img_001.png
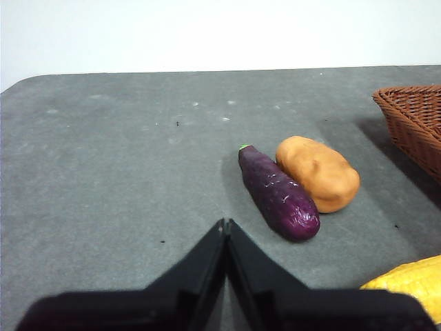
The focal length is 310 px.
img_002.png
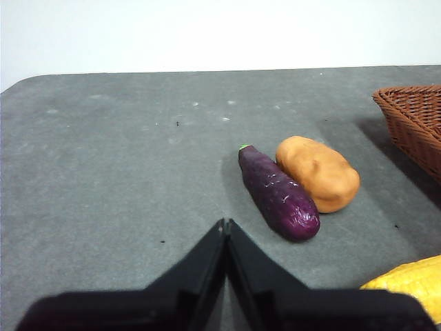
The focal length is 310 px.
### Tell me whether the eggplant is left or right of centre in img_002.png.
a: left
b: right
b

